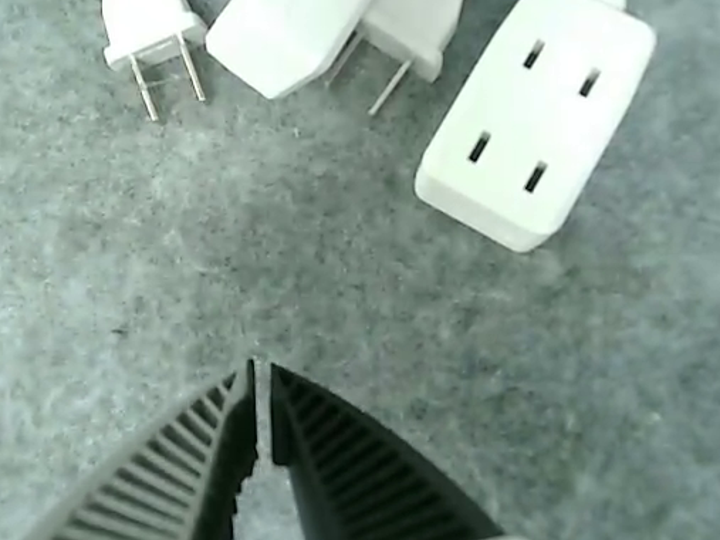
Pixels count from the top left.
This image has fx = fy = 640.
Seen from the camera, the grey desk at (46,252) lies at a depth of 5 in.
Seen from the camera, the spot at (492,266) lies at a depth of 5 in.
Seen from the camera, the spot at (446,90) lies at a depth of 5 in.
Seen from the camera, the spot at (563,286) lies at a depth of 5 in.
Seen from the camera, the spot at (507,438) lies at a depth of 5 in.
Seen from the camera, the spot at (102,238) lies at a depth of 5 in.
